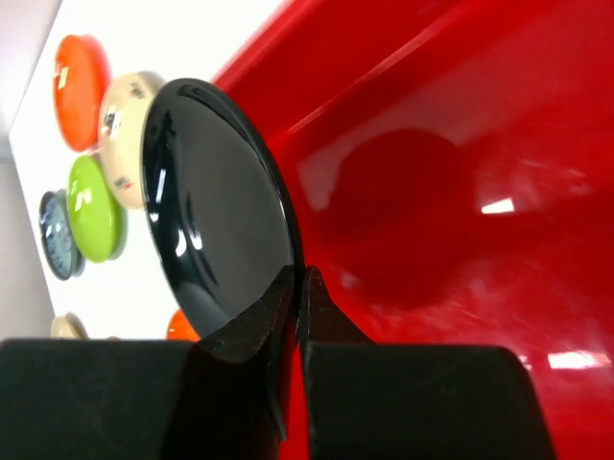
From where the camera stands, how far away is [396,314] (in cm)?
24.4

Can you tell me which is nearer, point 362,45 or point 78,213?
point 362,45

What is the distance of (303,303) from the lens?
10.6 centimetres

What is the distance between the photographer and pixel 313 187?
0.895 ft

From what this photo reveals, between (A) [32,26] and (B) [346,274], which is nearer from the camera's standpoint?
(B) [346,274]

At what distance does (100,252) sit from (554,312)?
0.526 meters

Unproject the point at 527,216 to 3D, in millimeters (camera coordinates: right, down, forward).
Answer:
(107, -6, 189)

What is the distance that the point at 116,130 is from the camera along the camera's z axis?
462mm

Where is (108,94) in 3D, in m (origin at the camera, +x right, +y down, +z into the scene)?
(-0.248, -0.160, 0.447)

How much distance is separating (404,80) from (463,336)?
0.154m

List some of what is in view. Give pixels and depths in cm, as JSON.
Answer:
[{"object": "black plate", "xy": [222, 221], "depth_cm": 19.6}]

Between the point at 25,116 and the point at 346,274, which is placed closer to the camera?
the point at 346,274

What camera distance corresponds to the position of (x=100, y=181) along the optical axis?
18.93 inches

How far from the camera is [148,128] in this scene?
0.206m

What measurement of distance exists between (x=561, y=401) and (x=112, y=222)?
1.600 ft

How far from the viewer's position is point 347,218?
258 millimetres

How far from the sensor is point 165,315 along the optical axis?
449 mm

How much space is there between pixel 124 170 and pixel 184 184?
0.992ft
